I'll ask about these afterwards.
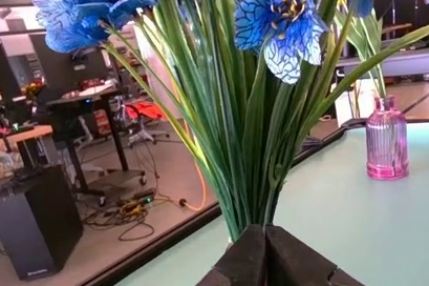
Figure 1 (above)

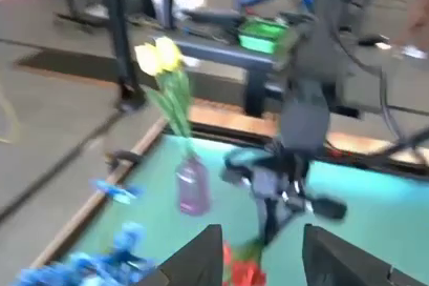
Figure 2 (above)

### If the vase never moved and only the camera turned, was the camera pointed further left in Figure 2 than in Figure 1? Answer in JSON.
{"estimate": "no"}

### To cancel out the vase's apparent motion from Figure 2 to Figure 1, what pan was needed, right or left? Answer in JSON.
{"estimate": "right"}

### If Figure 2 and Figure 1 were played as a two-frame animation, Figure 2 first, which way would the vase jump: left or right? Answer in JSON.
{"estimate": "right"}

